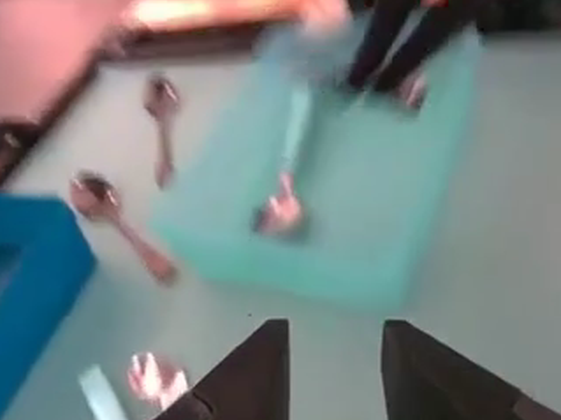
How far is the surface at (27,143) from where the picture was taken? 0.647 meters.
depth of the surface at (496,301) 0.350 meters.
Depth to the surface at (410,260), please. 0.377 meters.
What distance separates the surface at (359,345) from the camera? 0.358 meters.
